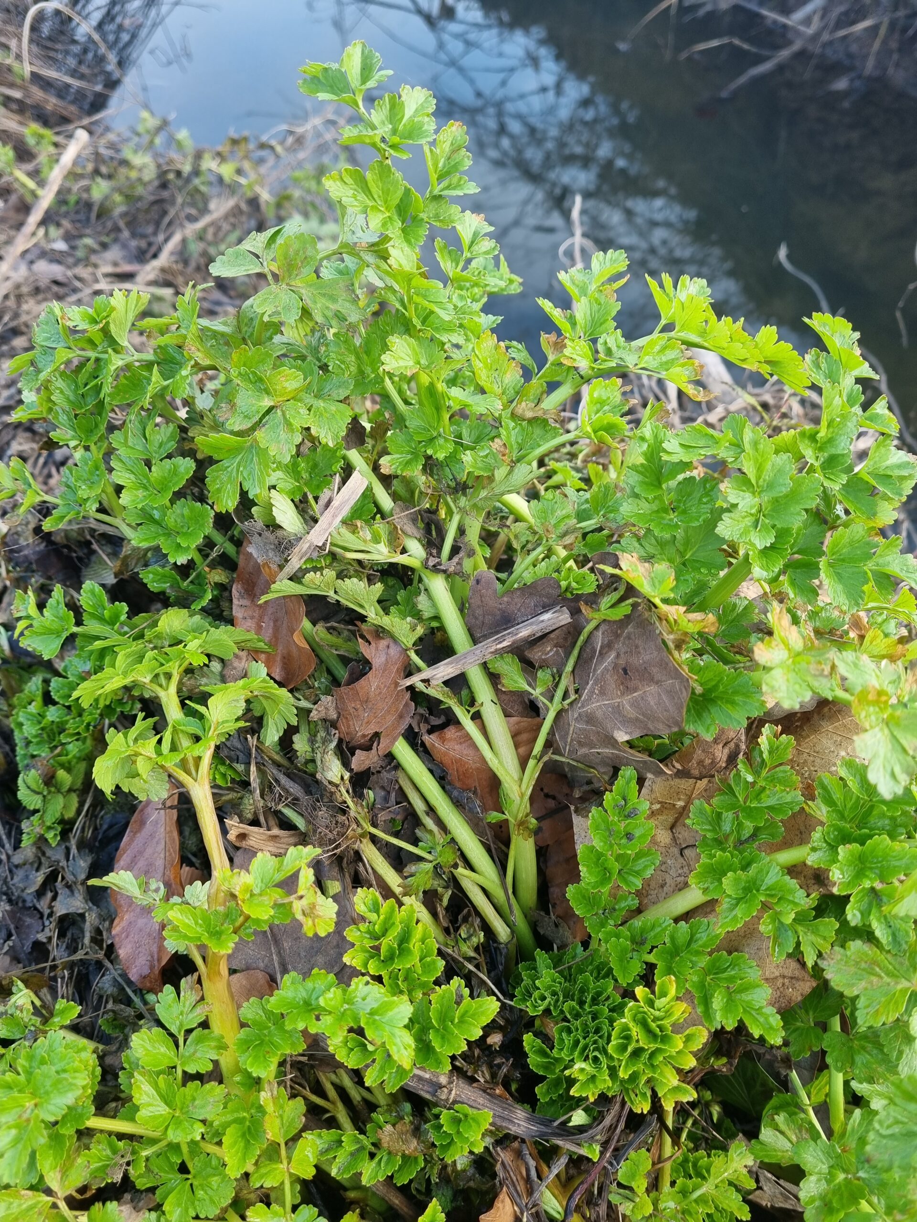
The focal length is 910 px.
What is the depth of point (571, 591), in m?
0.417
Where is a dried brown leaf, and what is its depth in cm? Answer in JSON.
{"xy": [147, 863], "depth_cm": 43.0}
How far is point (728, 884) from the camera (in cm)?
35.5
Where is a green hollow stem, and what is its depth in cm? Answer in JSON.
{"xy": [481, 695], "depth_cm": 41.6}
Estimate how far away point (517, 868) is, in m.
0.416
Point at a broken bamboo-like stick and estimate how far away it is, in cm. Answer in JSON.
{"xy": [492, 647], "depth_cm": 41.4}
